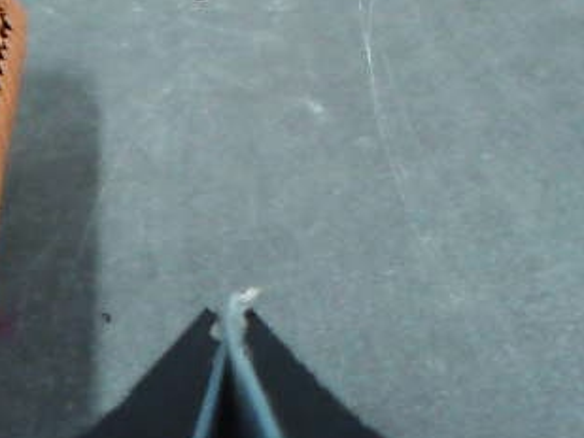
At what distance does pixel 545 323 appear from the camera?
0.940 ft

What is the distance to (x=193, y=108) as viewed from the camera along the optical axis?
1.272 feet

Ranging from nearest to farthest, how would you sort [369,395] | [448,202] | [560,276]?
1. [369,395]
2. [560,276]
3. [448,202]

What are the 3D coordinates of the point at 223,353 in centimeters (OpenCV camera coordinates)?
(-0.9, 1.7, 11.0)

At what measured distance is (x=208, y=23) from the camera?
1.477 feet

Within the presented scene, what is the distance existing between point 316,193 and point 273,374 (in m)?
0.237

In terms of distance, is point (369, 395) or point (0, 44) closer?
point (369, 395)

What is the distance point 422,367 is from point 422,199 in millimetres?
83

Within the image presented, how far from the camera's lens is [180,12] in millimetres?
461

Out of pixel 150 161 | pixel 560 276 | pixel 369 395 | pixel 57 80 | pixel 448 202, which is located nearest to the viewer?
pixel 369 395

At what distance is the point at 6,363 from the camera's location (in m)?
0.273

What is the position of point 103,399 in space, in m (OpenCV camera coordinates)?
(-0.058, 0.055, 0.262)

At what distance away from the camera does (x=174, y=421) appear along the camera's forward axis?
0.301 feet

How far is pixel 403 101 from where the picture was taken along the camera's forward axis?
1.278 ft

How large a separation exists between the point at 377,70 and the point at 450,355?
0.177 m

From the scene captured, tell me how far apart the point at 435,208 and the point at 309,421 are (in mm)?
245

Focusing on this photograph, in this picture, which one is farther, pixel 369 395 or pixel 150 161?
pixel 150 161

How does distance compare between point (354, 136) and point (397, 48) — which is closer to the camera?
point (354, 136)

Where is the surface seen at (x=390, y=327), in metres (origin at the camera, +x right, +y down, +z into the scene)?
(0.032, 0.035, 0.285)

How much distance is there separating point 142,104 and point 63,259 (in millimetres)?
106

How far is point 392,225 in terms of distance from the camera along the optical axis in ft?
1.062

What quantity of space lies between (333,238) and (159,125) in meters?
0.107

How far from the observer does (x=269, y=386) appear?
10.1 centimetres
